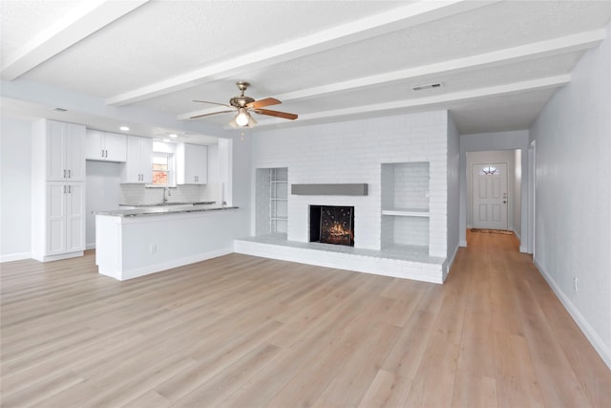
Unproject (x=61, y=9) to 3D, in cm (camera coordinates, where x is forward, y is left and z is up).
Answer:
(221, 171, 136)

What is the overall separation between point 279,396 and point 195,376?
593mm

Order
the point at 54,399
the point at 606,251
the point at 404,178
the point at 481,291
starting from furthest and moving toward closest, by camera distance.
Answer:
the point at 404,178 → the point at 481,291 → the point at 606,251 → the point at 54,399

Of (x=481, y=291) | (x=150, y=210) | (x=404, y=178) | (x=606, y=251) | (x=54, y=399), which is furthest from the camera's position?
(x=404, y=178)

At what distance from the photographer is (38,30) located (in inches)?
98.1

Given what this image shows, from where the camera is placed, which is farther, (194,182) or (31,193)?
(194,182)

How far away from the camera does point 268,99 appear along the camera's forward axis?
3375 mm

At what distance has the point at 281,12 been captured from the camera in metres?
2.22

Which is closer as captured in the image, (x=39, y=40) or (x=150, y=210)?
(x=39, y=40)

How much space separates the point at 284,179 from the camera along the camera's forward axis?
6.94 meters

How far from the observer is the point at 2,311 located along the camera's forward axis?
3.17 m

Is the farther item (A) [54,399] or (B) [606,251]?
(B) [606,251]

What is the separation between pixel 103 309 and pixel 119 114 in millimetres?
2831

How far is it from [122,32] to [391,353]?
130 inches

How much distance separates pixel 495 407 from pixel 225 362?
5.59 ft

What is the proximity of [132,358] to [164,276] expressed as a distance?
231cm

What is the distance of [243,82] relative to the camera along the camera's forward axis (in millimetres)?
3574

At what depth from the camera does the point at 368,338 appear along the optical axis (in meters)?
2.62

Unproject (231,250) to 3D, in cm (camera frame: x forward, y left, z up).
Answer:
(610, 143, -91)

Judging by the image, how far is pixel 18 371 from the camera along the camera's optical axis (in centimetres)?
211

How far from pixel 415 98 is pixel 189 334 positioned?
12.7 feet

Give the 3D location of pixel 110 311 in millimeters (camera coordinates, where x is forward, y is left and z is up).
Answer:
(3182, 1971, -1080)

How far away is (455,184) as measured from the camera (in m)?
5.98
